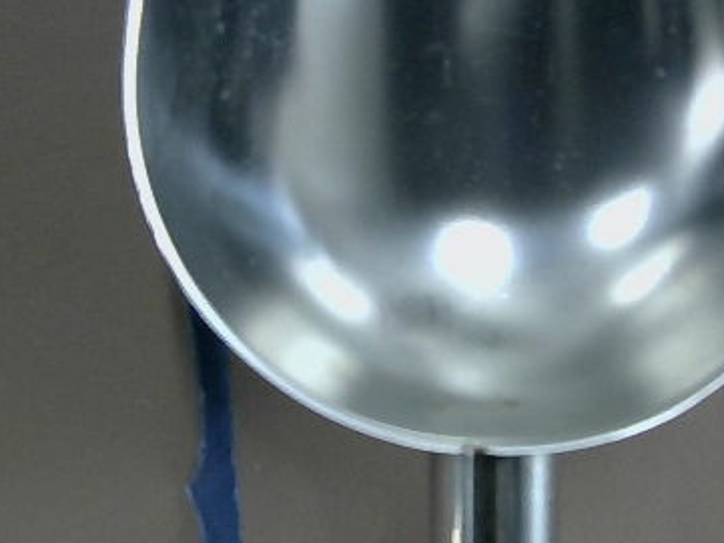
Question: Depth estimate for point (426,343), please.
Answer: about 13 cm

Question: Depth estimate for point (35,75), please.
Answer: about 17 cm

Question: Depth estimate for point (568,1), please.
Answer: about 13 cm

